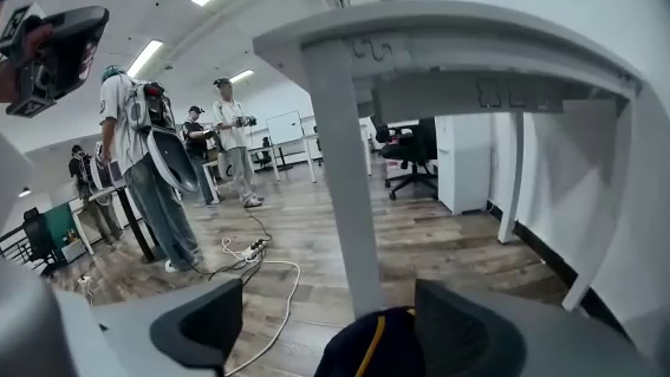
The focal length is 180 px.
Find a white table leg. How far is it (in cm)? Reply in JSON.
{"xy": [344, 189], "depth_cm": 21.6}
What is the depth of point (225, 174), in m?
2.197
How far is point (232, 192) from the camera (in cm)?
359.2
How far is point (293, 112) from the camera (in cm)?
511.1
